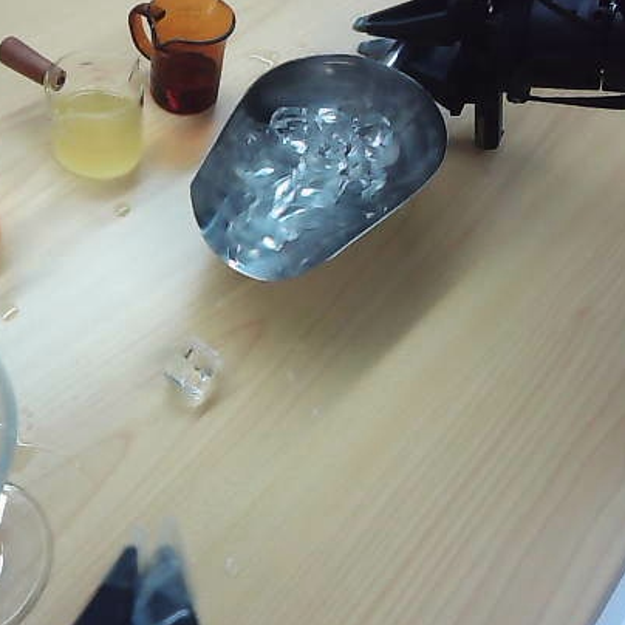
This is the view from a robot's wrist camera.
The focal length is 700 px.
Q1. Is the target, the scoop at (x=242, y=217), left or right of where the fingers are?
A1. Right.

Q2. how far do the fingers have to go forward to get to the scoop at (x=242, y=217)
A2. 11 in.

